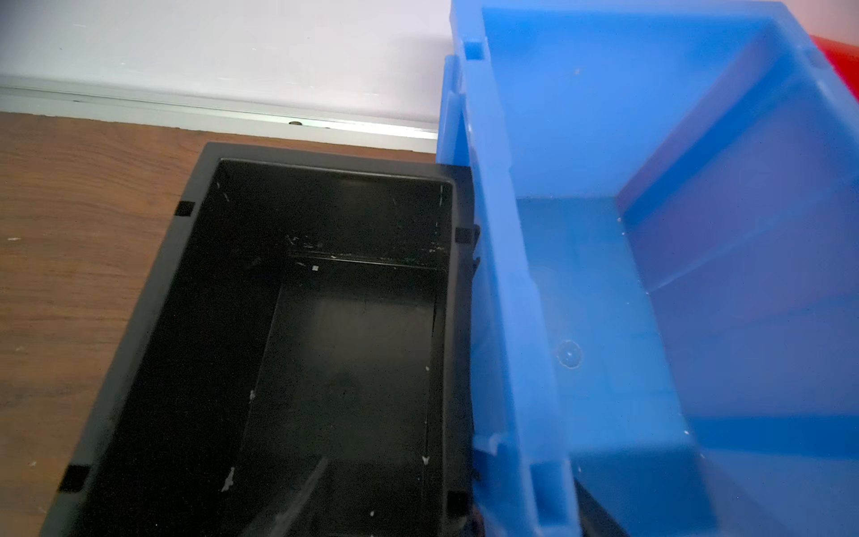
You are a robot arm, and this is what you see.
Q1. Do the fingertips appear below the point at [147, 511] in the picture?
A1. no

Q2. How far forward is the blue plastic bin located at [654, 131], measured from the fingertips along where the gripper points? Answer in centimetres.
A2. 15 centimetres

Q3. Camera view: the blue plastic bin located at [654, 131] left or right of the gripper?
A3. right

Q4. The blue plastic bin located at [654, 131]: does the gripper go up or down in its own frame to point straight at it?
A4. up

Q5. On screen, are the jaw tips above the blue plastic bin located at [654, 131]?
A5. no

